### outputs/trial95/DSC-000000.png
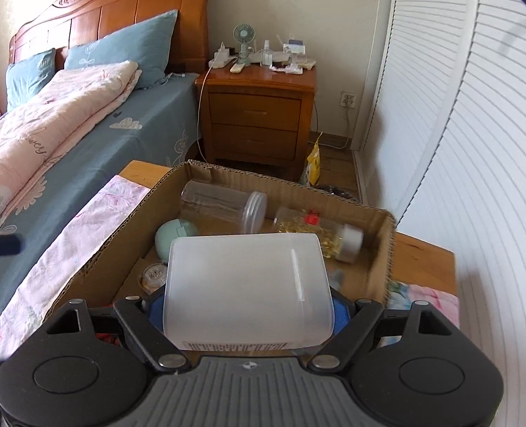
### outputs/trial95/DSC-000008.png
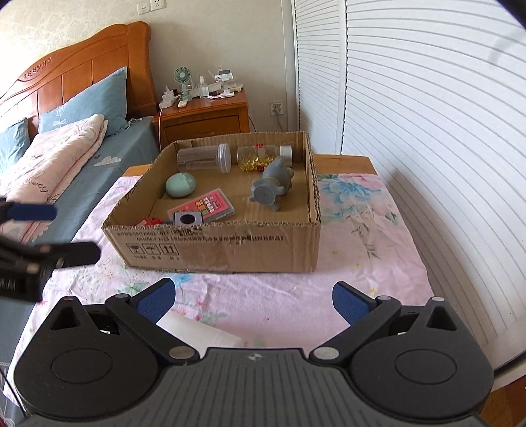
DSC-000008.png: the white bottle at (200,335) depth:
0.192 m
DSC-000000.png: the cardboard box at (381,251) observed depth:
0.241 m
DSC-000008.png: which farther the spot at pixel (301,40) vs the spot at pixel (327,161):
the spot at pixel (301,40)
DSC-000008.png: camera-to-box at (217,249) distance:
0.255 m
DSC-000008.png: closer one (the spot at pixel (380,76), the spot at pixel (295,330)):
the spot at pixel (295,330)
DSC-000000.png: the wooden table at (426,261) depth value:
0.295 m
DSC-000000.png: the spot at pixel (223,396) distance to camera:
0.043 m
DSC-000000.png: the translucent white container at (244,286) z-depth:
0.111 m
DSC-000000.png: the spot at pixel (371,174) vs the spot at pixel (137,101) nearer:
the spot at pixel (137,101)
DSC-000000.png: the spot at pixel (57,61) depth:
1.025 m
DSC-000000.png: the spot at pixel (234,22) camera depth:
1.030 m
